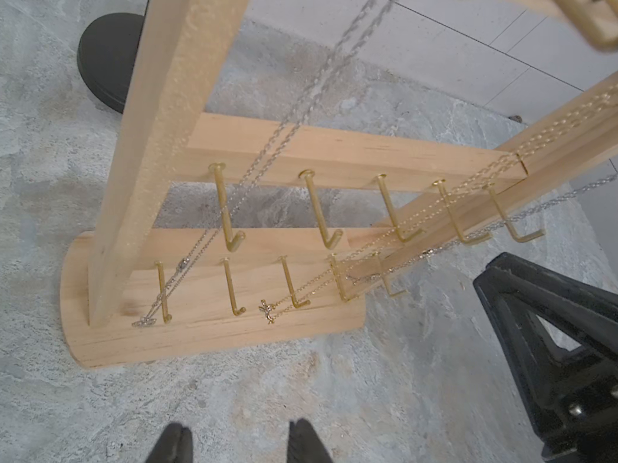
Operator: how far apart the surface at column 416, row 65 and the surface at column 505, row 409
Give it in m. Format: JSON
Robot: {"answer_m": 0.434}
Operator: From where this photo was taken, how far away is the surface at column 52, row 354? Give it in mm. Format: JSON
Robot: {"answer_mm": 223}
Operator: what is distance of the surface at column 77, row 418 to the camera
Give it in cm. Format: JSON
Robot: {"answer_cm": 22.0}
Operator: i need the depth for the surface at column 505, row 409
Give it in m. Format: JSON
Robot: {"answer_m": 0.417}
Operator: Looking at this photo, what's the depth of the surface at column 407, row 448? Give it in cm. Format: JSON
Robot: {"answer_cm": 34.0}
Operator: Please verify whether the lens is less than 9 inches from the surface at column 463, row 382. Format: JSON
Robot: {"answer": false}
